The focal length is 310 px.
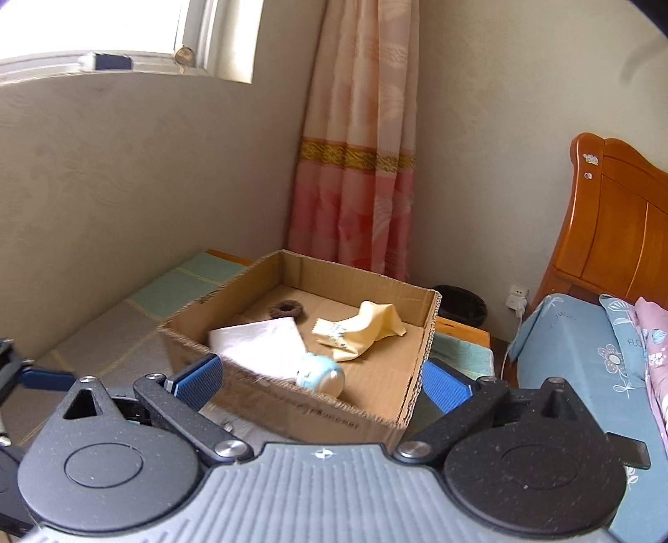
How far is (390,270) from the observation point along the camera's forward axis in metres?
1.07

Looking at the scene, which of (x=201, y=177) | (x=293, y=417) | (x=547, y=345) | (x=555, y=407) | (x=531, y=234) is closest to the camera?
(x=555, y=407)

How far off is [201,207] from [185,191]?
62 mm

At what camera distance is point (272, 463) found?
0.05 m

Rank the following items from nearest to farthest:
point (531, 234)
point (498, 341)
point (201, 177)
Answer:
point (201, 177) < point (531, 234) < point (498, 341)

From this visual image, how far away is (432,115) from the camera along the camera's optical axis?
1.01 metres

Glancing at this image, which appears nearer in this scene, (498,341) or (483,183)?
(483,183)

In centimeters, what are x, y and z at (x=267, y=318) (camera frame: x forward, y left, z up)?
(42.4, 7.8, -4.4)

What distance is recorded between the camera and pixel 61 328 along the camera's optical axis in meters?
0.34

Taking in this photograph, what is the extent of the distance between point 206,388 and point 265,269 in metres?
0.35

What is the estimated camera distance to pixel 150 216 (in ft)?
1.52

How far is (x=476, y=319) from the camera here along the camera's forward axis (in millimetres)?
1059

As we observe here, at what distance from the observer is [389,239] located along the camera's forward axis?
100.4cm

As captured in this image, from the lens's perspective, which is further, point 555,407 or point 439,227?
point 439,227

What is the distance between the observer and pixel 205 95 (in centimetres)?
47.1

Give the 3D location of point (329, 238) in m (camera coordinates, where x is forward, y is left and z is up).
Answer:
(0.919, -0.016, 0.143)

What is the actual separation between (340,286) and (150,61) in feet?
1.92

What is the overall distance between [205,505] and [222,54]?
799mm

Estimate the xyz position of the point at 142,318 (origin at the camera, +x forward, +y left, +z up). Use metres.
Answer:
(0.407, 0.272, -0.047)

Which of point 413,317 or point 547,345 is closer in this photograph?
point 413,317

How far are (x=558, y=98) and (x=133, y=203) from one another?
4.516 feet

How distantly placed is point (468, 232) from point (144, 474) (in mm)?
1284

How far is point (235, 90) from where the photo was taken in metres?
0.54
